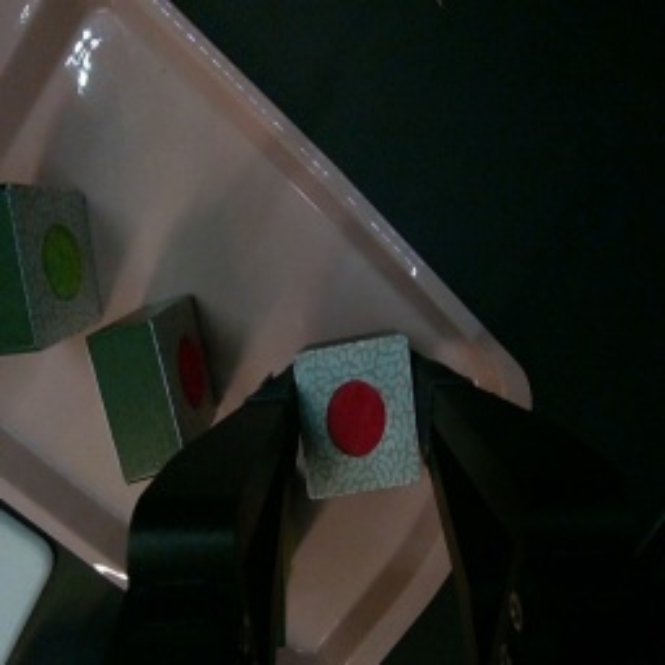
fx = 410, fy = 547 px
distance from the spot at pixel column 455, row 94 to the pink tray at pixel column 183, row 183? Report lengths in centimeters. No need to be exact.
10 cm
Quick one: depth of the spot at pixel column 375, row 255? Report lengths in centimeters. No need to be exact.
15 cm
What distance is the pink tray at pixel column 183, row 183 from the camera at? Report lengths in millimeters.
146 mm
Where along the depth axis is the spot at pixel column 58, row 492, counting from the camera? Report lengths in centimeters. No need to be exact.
16 cm
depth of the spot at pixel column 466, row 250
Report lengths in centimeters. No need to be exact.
16 cm
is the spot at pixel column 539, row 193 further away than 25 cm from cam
no
